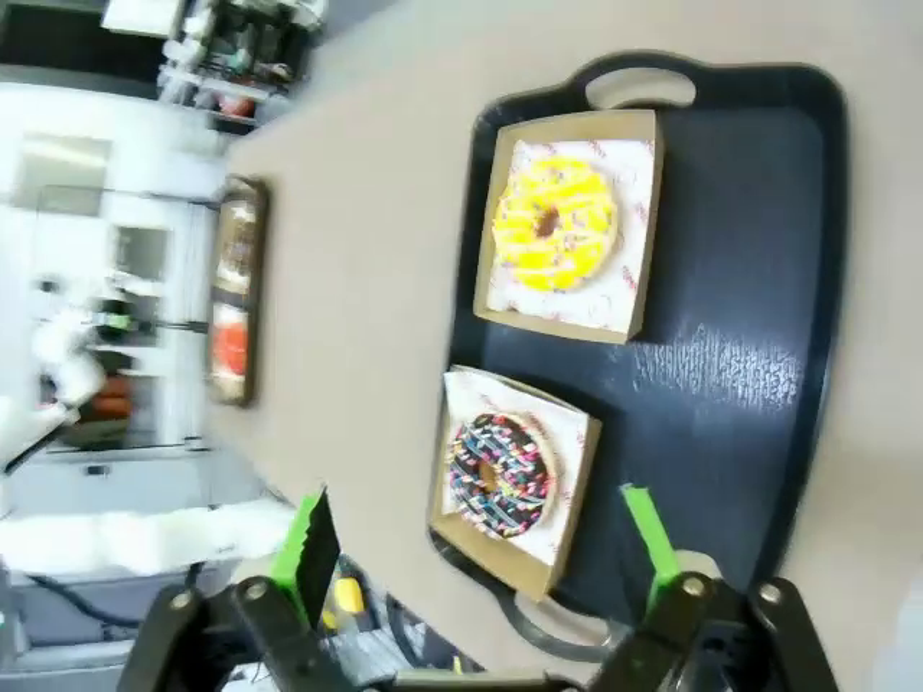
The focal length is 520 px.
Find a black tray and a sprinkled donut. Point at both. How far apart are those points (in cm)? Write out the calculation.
Black tray: at (710, 402), depth ≈ 29.0 cm
Sprinkled donut: at (501, 462), depth ≈ 36.0 cm
Difference across the image ≈ 13.0 cm
Depth difference = 36.0 - 29.0 = 7.0 cm
Straight-line distance = sqrt(difference across the image^2 + depth difference^2) = sqrt(13.0^2 + 7.0^2) = 14.8 cm
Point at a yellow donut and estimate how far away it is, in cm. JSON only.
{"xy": [555, 229], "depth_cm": 32.9}
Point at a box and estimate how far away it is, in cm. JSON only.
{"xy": [610, 129], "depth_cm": 31.2}
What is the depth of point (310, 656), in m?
0.082
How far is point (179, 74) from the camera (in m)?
2.384
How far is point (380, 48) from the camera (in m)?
2.193
